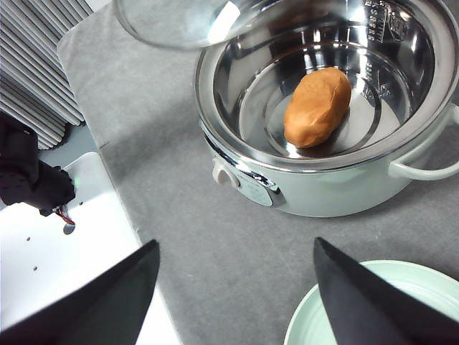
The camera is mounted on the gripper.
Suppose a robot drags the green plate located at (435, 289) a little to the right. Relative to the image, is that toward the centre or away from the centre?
Away from the centre
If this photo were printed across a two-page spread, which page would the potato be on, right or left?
Right
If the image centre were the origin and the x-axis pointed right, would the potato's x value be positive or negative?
Positive
